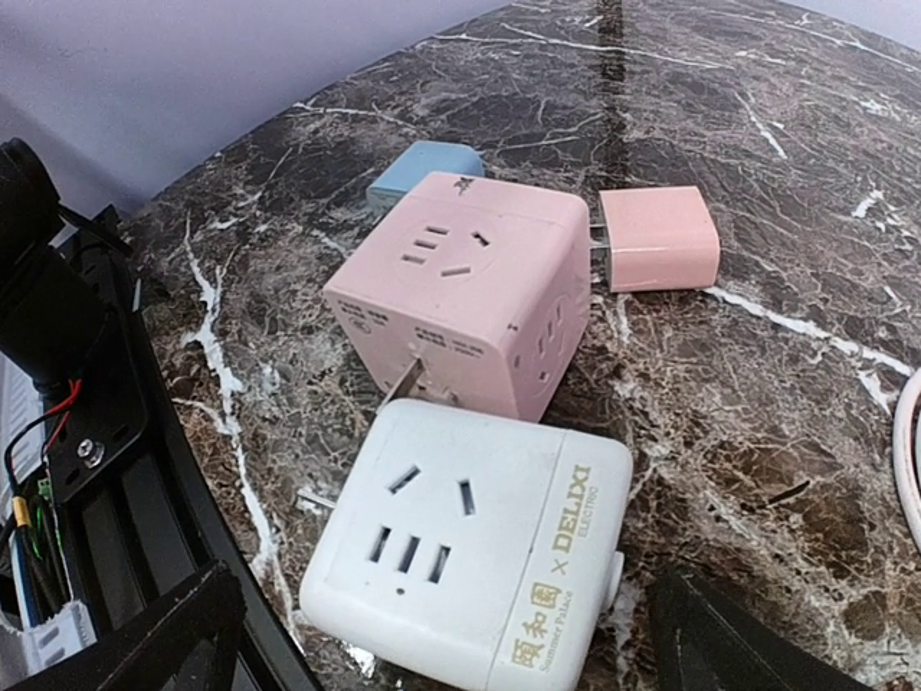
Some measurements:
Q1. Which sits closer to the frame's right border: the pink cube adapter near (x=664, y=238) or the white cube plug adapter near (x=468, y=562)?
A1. The pink cube adapter.

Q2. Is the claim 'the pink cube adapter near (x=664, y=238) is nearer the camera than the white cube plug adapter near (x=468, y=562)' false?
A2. Yes.

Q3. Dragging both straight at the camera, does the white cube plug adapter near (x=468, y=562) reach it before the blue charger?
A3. Yes.

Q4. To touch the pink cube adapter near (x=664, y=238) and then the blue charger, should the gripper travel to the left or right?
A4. Left.

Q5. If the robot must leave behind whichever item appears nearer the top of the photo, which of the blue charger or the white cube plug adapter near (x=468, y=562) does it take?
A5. The white cube plug adapter.

